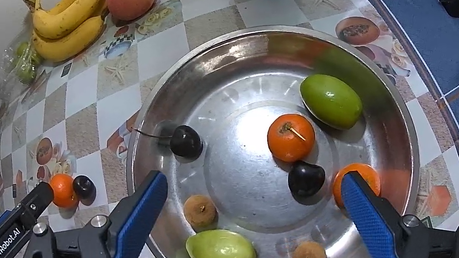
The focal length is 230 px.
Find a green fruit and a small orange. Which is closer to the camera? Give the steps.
Green fruit: at (223, 254), depth ≈ 14.0 cm
Small orange: at (290, 137), depth ≈ 16.6 cm
Depths: 14.0 < 16.6
Answer: green fruit
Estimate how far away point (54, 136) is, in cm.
23.9
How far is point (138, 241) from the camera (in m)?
0.072
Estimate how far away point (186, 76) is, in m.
0.206
